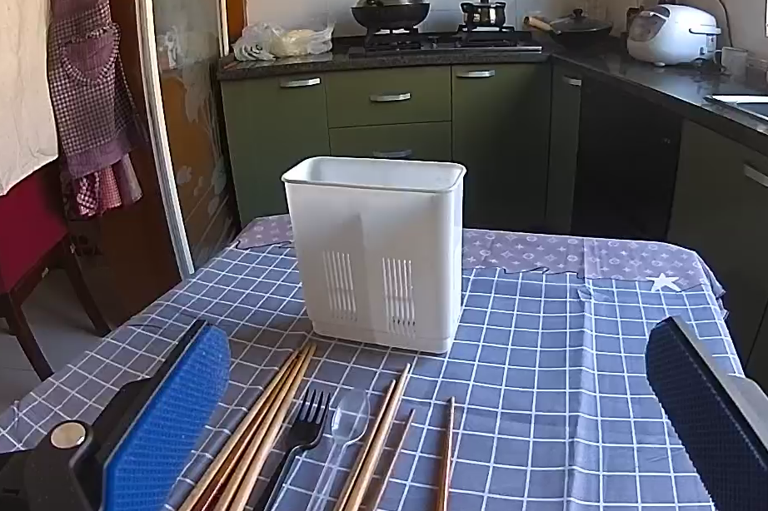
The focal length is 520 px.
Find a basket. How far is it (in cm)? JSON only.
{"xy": [377, 228], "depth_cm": 39.8}
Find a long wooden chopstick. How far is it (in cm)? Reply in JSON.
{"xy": [377, 491], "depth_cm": 29.6}
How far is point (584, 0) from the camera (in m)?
2.244
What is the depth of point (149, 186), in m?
1.333
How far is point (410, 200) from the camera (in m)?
0.381
